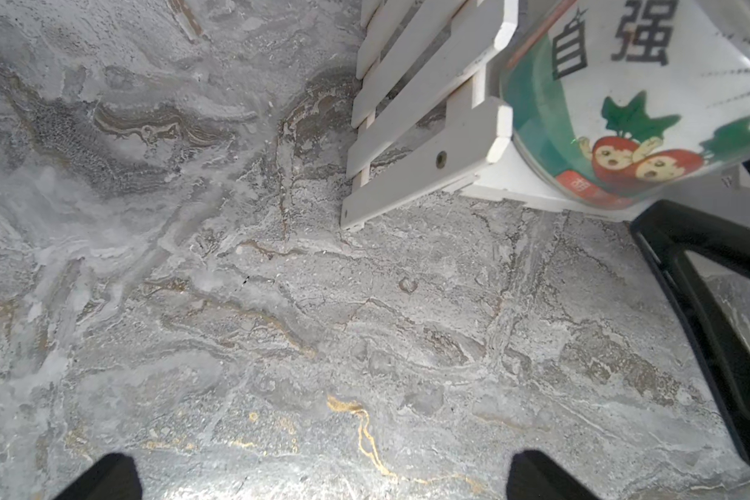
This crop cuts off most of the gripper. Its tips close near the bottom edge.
> vertical offset, wrist-cam image, gripper line to the jar at column 727, row 35
Use centimeters. Say it as you would aloud.
nine centimetres up
> What distance along the pointing axis separates the jaws from the jar at column 727, row 35? Use centimeters. Say it as you would aloud.
six centimetres
> Which direction and how far sideways to align the fingertips with the jar at column 727, row 35? Use centimeters. Say it as you would aloud.
eleven centimetres to the right
